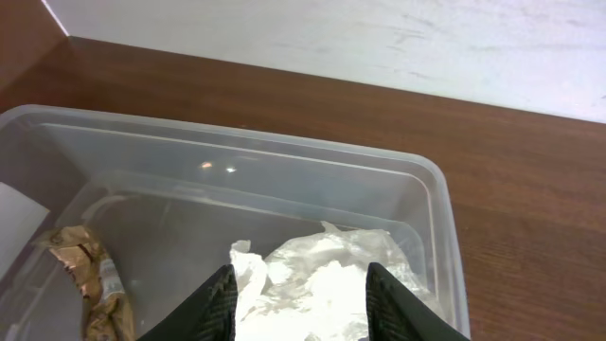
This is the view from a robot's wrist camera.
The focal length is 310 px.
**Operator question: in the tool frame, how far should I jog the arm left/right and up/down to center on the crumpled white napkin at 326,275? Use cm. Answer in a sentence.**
The gripper should go 1.5cm to the right and 7.3cm down.

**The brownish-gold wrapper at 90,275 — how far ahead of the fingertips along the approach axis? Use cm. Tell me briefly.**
About 11.2cm along the axis.

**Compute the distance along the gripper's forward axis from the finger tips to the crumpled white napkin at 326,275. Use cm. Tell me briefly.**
7.5cm ahead.

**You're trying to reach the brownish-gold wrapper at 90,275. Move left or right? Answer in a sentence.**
I'd say left.

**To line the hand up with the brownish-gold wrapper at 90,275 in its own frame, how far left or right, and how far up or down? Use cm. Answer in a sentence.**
It's 17.1cm to the left and 11.1cm down.

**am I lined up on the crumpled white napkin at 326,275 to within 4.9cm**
Nope

